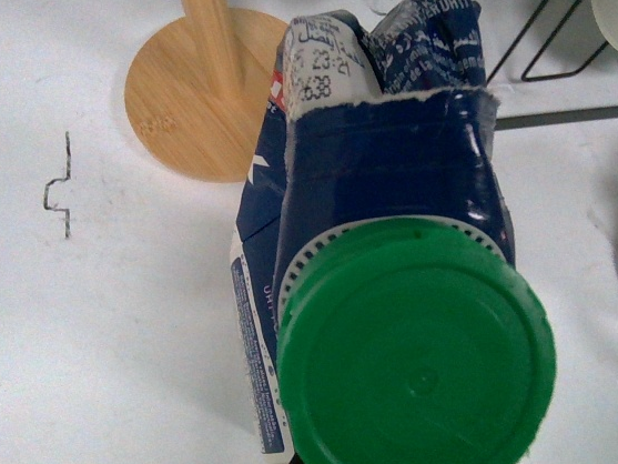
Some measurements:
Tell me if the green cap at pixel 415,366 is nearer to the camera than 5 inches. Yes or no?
yes
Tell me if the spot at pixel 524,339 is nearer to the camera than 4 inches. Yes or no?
yes
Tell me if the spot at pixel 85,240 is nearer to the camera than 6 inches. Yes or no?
no
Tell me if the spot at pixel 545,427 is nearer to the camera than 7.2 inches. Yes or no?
no
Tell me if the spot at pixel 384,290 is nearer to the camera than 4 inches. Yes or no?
yes
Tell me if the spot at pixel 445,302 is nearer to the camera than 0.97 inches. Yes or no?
no
